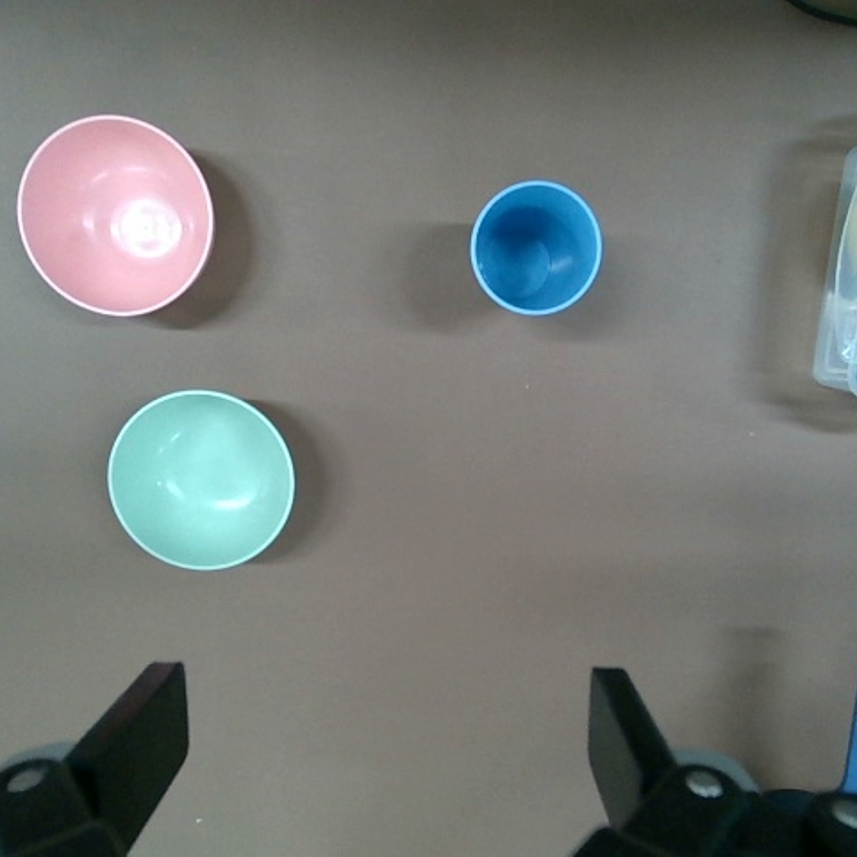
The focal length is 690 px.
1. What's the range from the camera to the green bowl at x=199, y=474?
559 mm, roughly.
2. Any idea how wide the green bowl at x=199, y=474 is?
I'd put it at 135 mm.
